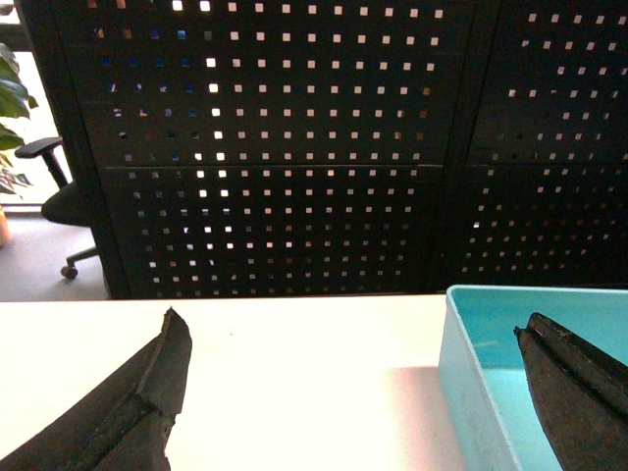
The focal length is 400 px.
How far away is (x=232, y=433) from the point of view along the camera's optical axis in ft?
1.176

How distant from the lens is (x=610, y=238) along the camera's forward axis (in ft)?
2.800

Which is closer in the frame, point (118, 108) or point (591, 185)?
point (118, 108)

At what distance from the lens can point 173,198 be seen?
27.23 inches

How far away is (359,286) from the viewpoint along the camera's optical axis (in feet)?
2.748

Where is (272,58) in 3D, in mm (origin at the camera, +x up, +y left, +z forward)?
(276, 75, 586)

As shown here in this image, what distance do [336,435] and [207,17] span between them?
0.554 m

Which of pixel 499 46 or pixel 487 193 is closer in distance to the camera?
pixel 499 46

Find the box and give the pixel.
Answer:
(481,343)

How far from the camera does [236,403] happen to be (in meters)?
0.383

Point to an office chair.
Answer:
(60, 202)

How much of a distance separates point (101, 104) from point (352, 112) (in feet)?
1.264

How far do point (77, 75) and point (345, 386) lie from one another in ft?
1.869

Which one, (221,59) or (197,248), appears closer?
(221,59)

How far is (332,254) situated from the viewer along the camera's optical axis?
79.2 centimetres

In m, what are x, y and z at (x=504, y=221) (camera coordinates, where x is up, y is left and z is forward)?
(0.047, -0.366, 0.797)

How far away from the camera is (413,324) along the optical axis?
486mm

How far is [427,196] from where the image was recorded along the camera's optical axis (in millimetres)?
746

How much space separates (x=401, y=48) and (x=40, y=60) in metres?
0.518
